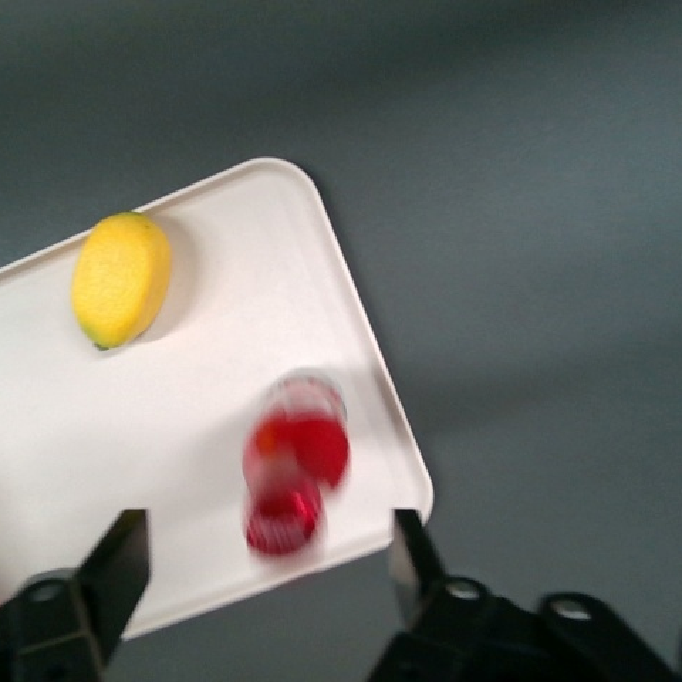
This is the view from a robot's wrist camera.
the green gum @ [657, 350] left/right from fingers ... No green gum in this image
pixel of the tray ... [23, 455]
